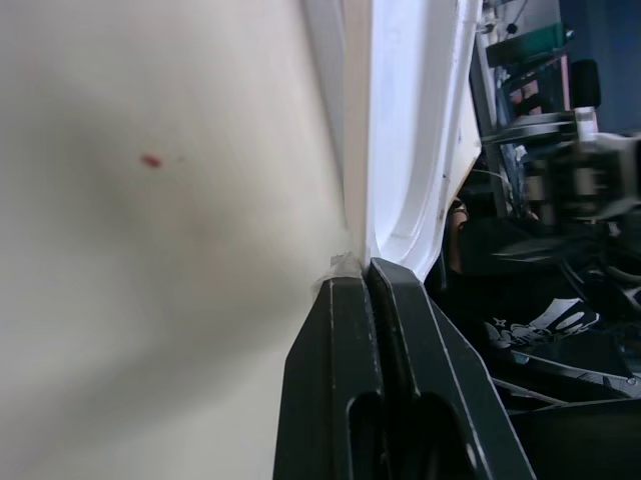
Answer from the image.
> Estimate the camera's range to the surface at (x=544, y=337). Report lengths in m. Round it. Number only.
0.93
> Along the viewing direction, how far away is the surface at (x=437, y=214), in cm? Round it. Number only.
18
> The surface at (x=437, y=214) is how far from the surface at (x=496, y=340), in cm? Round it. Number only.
91
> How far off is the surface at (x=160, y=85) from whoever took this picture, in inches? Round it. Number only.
5
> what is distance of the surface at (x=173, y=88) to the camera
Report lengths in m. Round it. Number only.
0.14
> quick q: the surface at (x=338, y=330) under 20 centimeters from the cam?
Yep.
